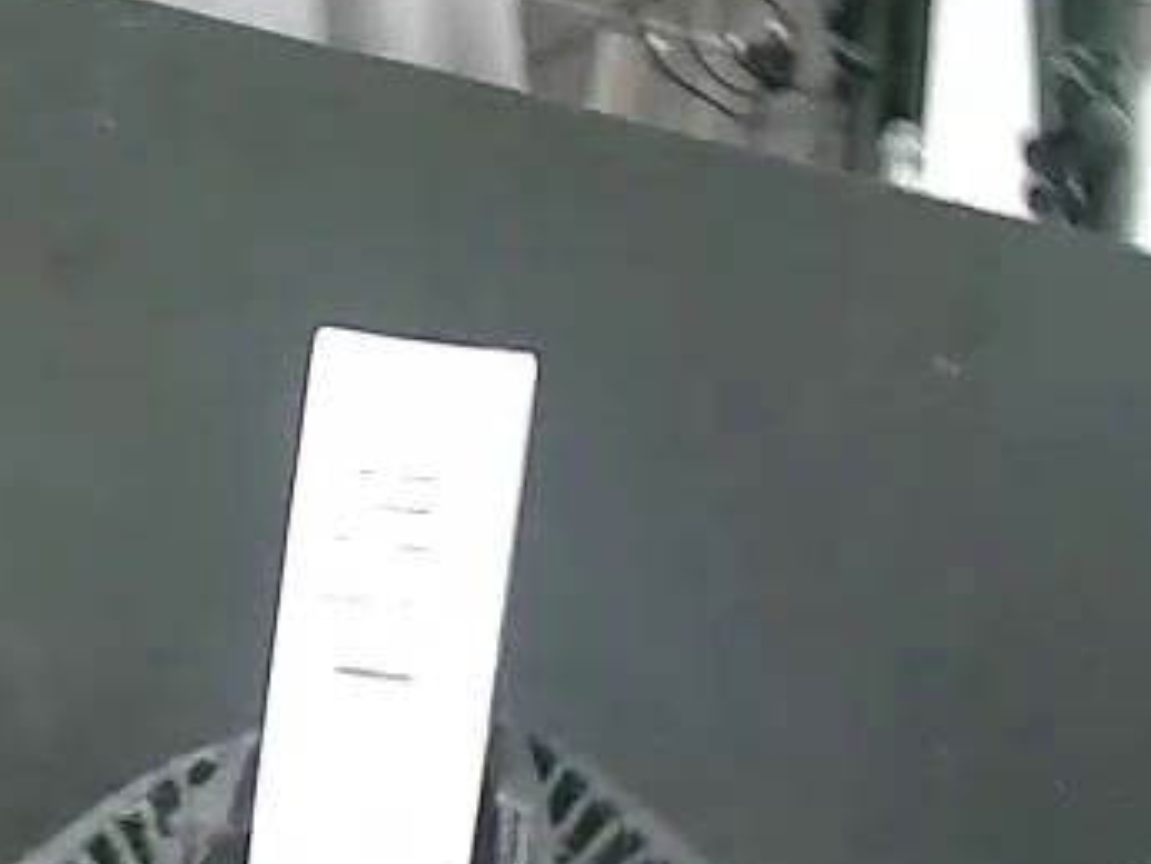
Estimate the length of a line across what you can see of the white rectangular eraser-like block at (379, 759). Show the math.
Real size ≈ 1.7 cm
Opposite edges: (262, 745), (481, 772)
Apparent size = √((481 − 262)² + (772 − 745)²) = 221 px
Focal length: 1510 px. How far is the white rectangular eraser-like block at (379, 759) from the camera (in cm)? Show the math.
Distance from the camera = focal length × real size / apparent size = 1510 × 1.7 / 221 = 11.6 cm
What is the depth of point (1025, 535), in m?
0.38
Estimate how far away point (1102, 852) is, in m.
0.35
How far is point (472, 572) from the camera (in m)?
0.12
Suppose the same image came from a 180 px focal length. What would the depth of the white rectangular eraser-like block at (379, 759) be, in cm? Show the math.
Distance from the camera = focal length × real size / apparent size = 180 × 1.7 / 221 = 1.4 cm
